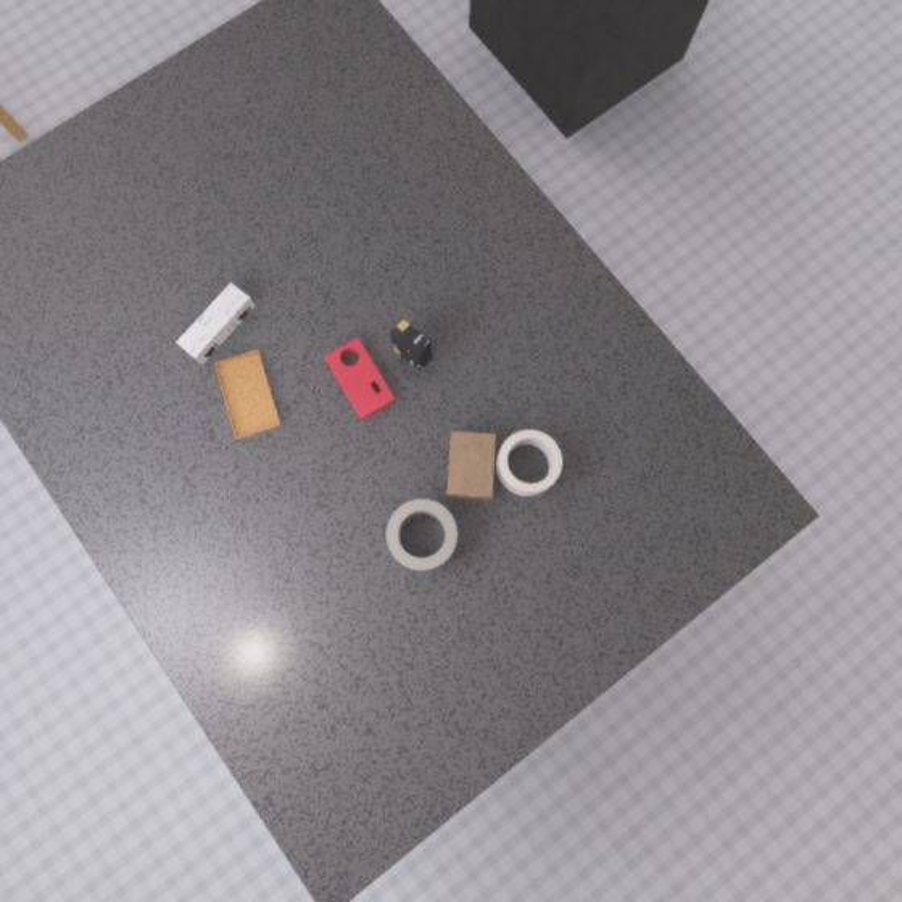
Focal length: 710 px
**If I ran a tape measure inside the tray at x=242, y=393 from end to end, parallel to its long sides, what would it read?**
137 millimeters

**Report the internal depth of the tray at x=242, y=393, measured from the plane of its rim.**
9 millimeters

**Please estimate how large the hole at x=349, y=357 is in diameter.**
34 millimeters

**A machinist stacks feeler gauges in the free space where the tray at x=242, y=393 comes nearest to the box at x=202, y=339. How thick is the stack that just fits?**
19 millimeters

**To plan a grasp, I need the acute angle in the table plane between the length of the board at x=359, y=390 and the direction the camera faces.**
33 degrees

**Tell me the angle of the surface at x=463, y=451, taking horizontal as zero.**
0 degrees

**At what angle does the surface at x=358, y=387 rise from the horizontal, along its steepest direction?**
0 degrees

